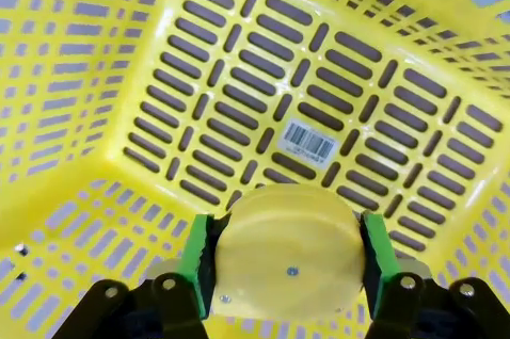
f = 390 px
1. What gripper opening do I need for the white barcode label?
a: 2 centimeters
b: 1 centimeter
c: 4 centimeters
a: 2 centimeters
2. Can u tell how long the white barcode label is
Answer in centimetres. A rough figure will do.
4 centimeters
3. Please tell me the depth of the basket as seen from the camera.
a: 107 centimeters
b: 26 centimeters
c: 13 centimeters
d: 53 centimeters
b: 26 centimeters
